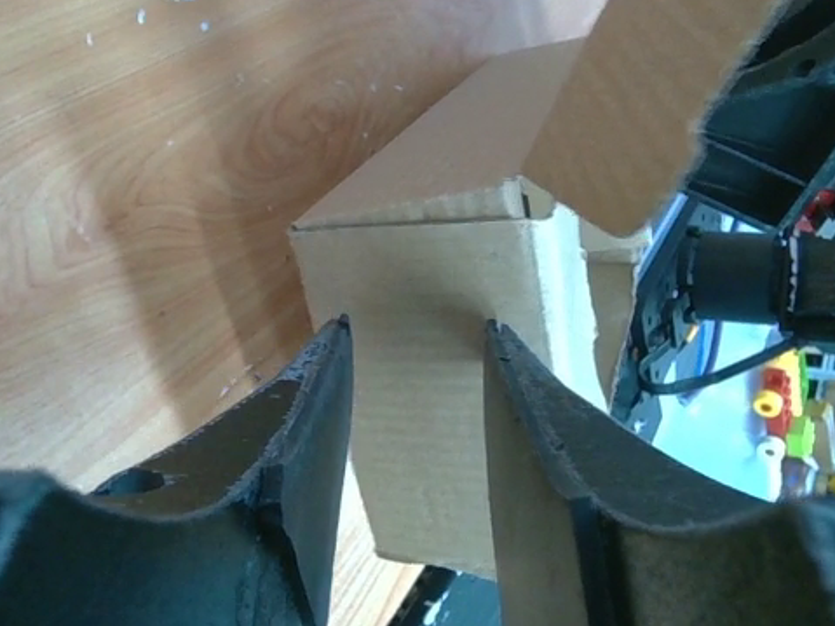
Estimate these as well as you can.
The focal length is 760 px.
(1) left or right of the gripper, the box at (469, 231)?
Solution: right
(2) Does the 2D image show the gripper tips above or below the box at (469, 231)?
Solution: below
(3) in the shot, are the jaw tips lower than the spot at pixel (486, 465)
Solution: no
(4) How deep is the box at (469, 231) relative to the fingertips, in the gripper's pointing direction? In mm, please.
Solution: 22
